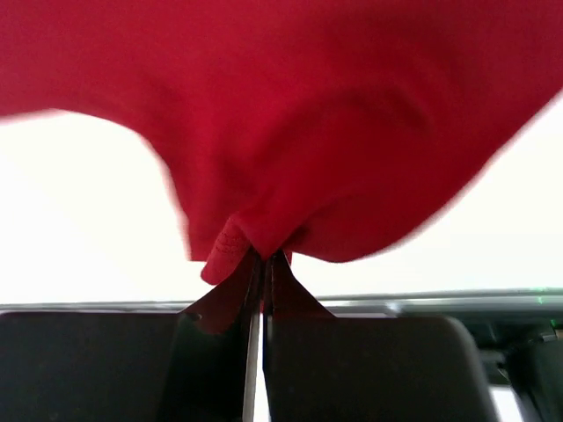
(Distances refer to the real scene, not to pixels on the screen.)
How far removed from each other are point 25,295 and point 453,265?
0.386 meters

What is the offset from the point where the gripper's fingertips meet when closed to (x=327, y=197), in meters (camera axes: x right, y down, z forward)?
(0.030, -0.026, 0.027)

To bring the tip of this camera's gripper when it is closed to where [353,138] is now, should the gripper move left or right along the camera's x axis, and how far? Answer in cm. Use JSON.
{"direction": "right", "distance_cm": 4.2}

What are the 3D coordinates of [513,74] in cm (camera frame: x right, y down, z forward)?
(10.0, -6.1, 14.7)

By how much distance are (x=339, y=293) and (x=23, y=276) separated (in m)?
0.289

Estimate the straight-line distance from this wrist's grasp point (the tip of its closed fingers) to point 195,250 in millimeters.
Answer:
109

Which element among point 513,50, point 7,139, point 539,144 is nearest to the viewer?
point 513,50

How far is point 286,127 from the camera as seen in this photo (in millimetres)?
171

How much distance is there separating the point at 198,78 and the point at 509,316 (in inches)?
9.96

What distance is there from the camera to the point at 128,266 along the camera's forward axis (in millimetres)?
279

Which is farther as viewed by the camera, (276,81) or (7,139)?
(7,139)

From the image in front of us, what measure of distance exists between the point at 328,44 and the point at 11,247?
0.306m

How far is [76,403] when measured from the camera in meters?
0.029

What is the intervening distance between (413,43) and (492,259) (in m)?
0.144

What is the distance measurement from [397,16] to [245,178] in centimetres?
10.4

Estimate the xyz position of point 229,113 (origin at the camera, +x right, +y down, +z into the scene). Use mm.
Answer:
(-27, -52, 176)

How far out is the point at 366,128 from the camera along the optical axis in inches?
6.60

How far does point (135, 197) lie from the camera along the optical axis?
232mm

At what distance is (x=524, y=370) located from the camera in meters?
0.226

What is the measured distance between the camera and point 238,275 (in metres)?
0.106

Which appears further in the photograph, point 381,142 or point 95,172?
point 95,172

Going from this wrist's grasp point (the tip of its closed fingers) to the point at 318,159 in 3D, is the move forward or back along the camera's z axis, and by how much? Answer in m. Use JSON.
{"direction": "forward", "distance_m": 0.024}

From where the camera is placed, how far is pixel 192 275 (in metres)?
0.272

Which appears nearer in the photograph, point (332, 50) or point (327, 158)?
point (332, 50)

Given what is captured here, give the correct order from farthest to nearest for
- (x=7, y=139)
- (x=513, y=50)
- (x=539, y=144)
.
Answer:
(x=7, y=139) > (x=539, y=144) > (x=513, y=50)

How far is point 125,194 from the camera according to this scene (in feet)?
0.762

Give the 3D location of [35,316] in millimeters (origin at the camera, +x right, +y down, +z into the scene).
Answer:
(-24, 10, 34)
